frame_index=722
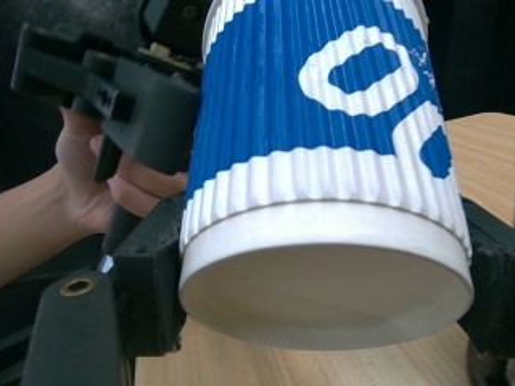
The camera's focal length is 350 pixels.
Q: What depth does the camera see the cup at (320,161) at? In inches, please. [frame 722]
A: Measured from the camera, the cup at (320,161) is 2.2 in away.
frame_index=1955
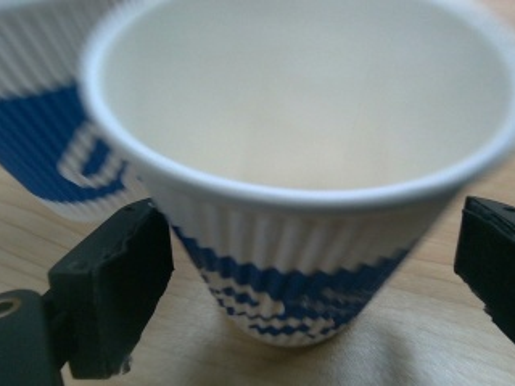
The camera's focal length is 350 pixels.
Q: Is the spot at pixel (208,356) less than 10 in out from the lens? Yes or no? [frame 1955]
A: Yes
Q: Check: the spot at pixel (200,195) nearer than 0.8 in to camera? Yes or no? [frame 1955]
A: No
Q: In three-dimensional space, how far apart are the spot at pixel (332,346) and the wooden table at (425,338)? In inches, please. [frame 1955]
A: The real-world distance between the spot at pixel (332,346) and the wooden table at (425,338) is approximately 1.3 in.
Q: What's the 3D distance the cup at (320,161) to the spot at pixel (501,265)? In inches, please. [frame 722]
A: In the real scene, the cup at (320,161) and the spot at pixel (501,265) are separated by 1.6 in, point to point.
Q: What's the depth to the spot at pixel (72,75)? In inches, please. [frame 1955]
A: The image puts the spot at pixel (72,75) at a depth of 4.0 in.
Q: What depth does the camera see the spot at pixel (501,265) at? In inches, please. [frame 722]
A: The camera is separated from the spot at pixel (501,265) by 2.5 in.
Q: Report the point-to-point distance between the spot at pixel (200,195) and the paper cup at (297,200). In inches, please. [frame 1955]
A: The segment joining the spot at pixel (200,195) and the paper cup at (297,200) has a length of 0.5 in.
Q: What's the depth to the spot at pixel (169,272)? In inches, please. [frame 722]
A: In camera coordinates, the spot at pixel (169,272) has a depth of 2.7 in.
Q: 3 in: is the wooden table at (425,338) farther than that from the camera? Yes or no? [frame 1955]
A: Yes
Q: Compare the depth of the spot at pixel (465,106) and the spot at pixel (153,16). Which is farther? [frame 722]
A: Checking the spot at pixel (465,106) against the spot at pixel (153,16), the farther from the camera turns out to be the spot at pixel (465,106).
